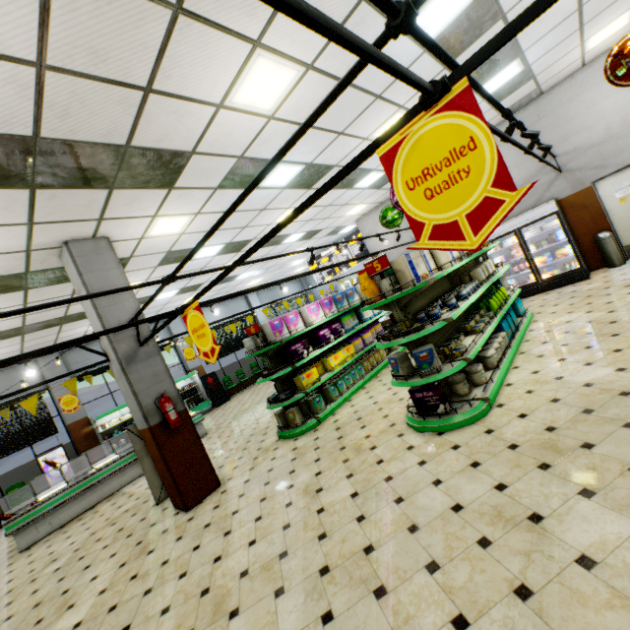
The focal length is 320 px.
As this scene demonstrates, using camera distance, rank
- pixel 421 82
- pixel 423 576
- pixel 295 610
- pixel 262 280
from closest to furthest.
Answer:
pixel 421 82, pixel 423 576, pixel 295 610, pixel 262 280

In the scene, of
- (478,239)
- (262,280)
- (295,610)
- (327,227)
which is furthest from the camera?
(262,280)

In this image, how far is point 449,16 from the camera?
4.19 metres

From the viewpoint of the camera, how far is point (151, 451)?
18.4 ft

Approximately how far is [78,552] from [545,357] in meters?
8.73

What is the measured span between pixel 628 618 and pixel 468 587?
2.71ft

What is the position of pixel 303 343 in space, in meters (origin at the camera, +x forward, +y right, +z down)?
(7.48, -0.27, 0.67)

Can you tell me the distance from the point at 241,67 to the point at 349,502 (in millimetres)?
5094

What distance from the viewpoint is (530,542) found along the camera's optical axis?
7.41ft

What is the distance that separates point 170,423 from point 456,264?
544 cm

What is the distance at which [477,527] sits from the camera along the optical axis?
2.57 m

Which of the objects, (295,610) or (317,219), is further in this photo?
(317,219)

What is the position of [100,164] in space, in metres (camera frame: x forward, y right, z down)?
(4.02, -2.73, -1.92)

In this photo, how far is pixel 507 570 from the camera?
2146mm

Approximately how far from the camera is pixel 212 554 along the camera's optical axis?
3.82 m

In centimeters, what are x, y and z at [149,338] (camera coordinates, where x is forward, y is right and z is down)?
(518, -273, 38)

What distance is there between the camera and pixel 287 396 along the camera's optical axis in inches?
257

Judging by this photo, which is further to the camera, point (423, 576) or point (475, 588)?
point (423, 576)

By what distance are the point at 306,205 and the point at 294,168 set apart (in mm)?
4580

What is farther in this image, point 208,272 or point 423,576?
point 208,272

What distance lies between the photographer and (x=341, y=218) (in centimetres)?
1170

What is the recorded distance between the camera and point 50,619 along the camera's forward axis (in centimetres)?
400

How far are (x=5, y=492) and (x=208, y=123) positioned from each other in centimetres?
1425
